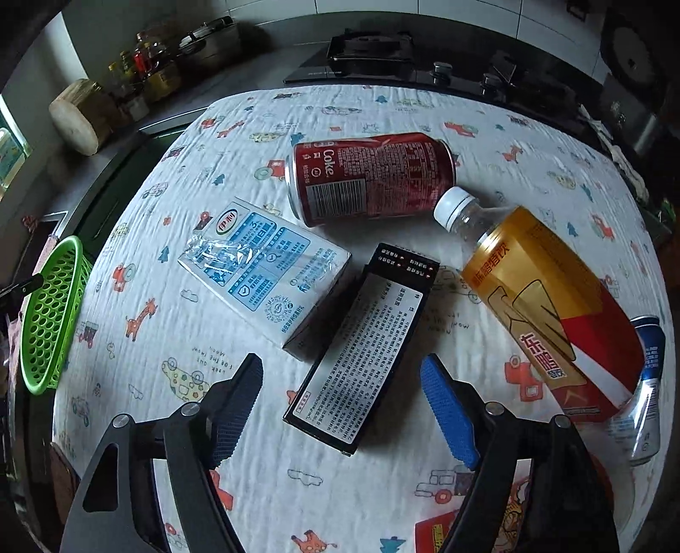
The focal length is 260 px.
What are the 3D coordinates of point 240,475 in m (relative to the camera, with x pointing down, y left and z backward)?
(0.123, 0.065, -0.132)

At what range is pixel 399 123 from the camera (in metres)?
0.265

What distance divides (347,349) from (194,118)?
0.614m

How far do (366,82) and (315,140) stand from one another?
22.1cm

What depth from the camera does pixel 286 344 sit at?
0.126 m

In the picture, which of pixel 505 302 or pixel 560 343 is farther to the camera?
pixel 505 302

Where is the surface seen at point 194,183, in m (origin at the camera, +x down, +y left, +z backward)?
(-0.125, 0.171, -0.258)

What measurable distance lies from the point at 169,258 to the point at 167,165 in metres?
0.195

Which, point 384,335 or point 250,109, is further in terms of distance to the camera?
point 250,109

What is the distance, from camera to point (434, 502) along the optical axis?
11.4 centimetres

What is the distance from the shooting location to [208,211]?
9.10 inches

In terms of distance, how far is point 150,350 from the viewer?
0.574 ft

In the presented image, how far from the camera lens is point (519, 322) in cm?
12.2

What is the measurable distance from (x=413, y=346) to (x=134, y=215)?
1.169 ft

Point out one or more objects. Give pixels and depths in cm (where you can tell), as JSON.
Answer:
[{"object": "printed cloth", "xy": [425, 106], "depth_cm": 28.5}, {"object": "blue can", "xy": [648, 383]}, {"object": "black box", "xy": [361, 362], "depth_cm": 13.9}, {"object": "bottle", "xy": [548, 306], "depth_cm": 10.2}, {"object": "red can", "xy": [370, 177], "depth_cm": 15.0}, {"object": "milk carton", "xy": [264, 272], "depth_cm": 14.4}]

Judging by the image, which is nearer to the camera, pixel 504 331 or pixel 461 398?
pixel 461 398

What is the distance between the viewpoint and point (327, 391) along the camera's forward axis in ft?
0.439

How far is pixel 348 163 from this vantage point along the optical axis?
14.7cm
